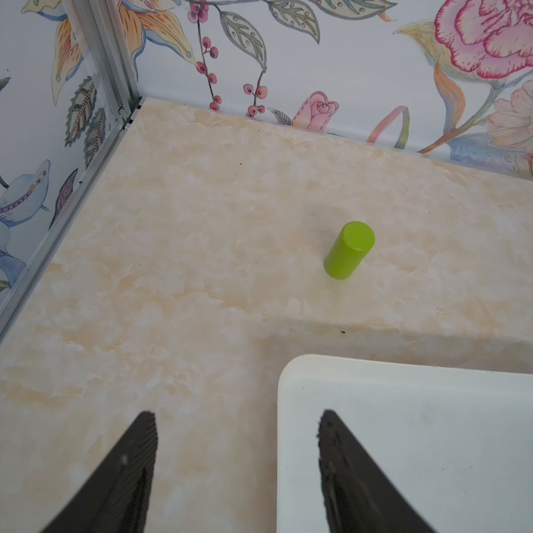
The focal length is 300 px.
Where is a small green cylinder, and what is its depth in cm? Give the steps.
Position in the image: (354, 243)
Opposite edges: (329, 273), (367, 225)
Span in pixels = √((367 − 329)² + (273 − 225)²) = 61 px
Real span ≈ 5.8 cm
Distance from the camera = focal length × real span ÷ span in pixels = 300 × 5.8 ÷ 61 = 28.5 cm
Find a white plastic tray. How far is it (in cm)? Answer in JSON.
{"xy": [502, 452], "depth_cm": 24.3}
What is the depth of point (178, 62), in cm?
40.1
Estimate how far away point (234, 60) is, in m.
0.379
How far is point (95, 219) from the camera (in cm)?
33.0
